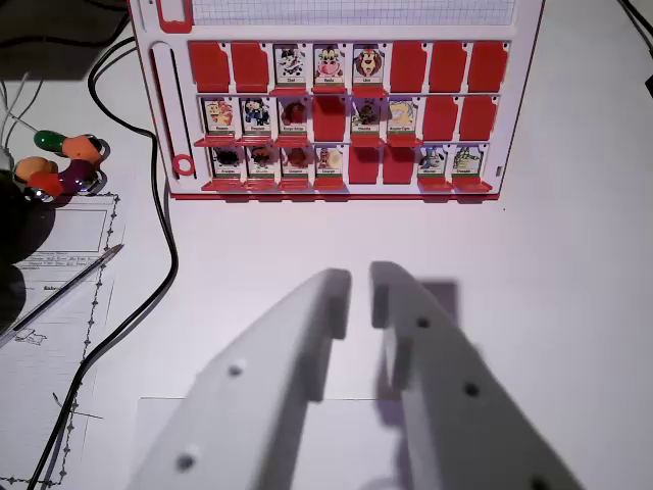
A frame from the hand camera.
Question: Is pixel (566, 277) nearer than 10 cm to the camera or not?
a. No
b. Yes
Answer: a

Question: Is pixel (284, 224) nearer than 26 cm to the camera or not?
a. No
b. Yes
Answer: a

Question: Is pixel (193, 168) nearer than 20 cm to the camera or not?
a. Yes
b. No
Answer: b

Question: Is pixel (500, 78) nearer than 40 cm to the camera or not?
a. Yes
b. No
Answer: a

